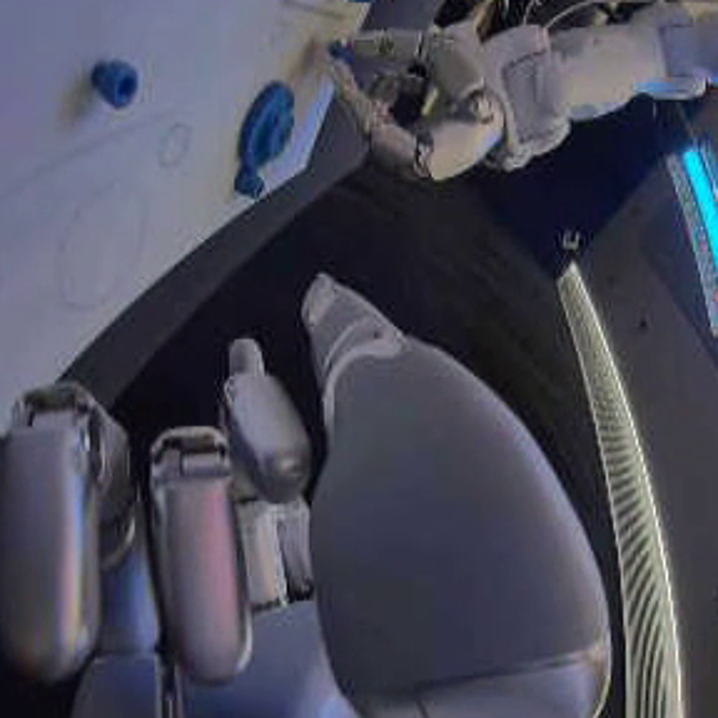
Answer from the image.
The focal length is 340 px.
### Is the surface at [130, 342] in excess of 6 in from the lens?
Yep.

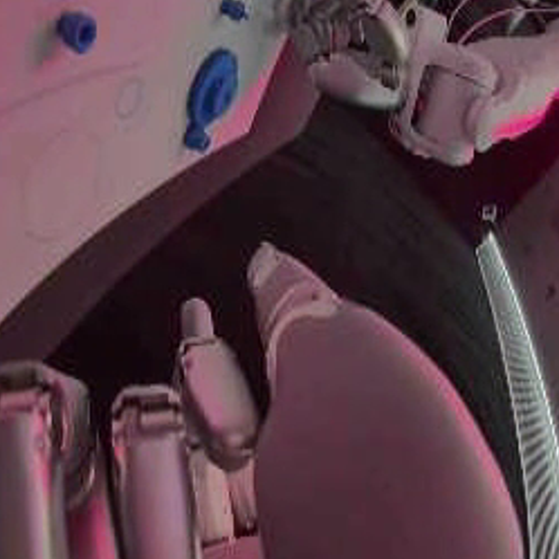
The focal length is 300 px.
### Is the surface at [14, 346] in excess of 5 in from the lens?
Yep.

